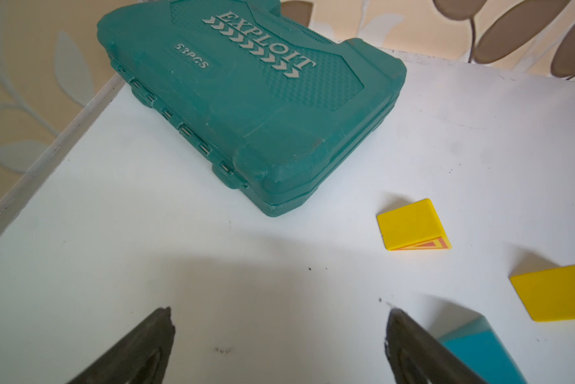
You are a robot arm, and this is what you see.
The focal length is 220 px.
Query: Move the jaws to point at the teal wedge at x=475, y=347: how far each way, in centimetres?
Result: Right: 10.9 centimetres, then down: 3.7 centimetres.
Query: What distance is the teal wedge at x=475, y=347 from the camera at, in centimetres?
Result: 12.2 centimetres.
